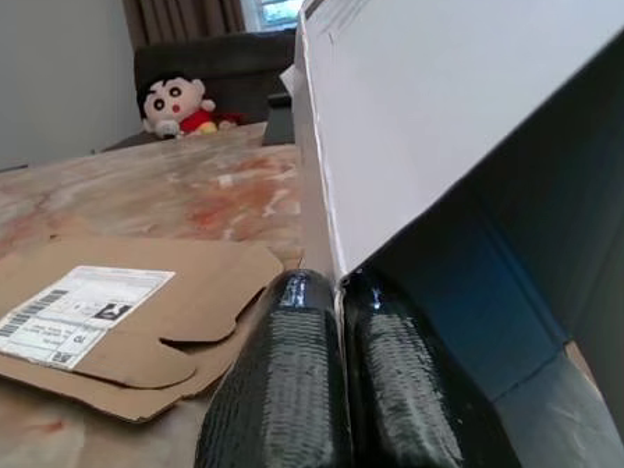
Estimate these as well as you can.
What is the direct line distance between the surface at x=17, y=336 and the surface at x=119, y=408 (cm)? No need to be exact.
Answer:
Just about 12 centimeters.
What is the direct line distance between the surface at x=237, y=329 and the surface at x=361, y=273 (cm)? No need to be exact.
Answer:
Just about 24 centimeters.
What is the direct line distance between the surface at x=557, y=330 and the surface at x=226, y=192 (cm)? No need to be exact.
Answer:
Just about 50 centimeters.
